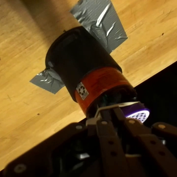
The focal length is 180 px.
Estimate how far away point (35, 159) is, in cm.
8.7
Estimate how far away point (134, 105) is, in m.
0.21
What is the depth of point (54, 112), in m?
0.40
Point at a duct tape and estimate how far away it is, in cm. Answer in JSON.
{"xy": [103, 25], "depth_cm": 26.7}
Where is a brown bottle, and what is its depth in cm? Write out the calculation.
Position in the image: (104, 81)
Endpoints: (75, 100), (127, 81)
Size in the image = sqrt((127 - 75)^2 + (100 - 81)^2) = 55 px
Physical size ≈ 6.9 cm
Distance = focal length * physical size / size in the image = 180 * 6.9 / 55 = 22.6 cm
